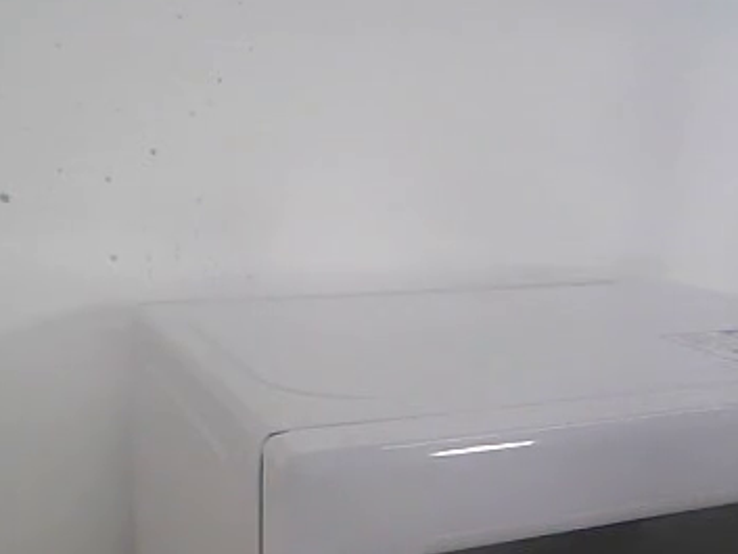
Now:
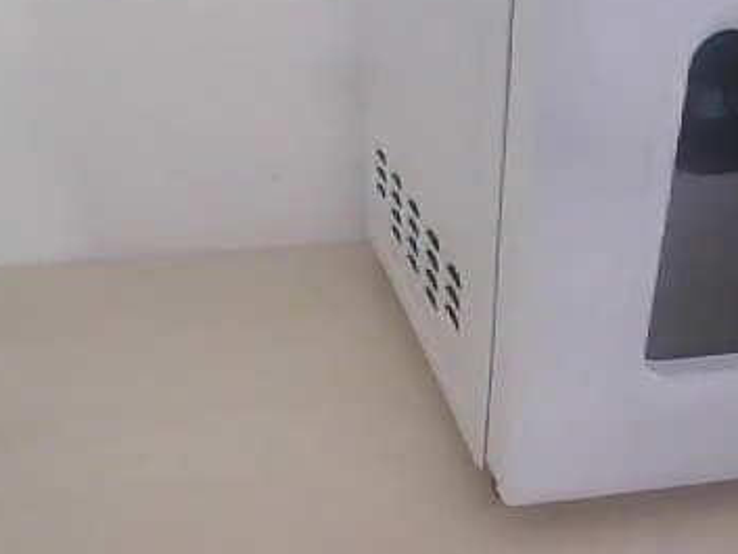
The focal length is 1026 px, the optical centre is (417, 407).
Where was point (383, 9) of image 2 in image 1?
[149, 470]
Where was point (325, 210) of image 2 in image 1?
out of view
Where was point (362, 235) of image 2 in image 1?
out of view
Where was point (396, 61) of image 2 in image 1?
[162, 519]
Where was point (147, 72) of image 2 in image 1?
out of view
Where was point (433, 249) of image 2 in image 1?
out of view
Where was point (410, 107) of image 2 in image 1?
out of view
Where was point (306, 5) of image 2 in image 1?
[77, 455]
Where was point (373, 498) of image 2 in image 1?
out of view
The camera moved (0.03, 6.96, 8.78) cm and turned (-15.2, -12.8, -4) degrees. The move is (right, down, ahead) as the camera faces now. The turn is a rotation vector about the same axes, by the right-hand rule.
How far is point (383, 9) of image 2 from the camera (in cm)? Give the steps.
Same point in image 1: (149, 470)
Lens distortion: small
With the camera's turn undone = (149, 470) rotated by (15.2, 12.8, 4) degrees = (388, 185)
Shift in y = 185 - 9 = 176 px
Pixels from centre = 185 - 407 = -222 px
Depth = (focal length * move down - pixels from centre * move ahead) / shift = (1026 * 6.96 - (-222) * 8.78) / 176 = (7140.96 - (-1949.16)) / 176 = 9090.12 / 176 = 51.6 cm
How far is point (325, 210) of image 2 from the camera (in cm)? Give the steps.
Same point in image 1: out of view, so can't triangulate
Depth ≈ 64.9 cm
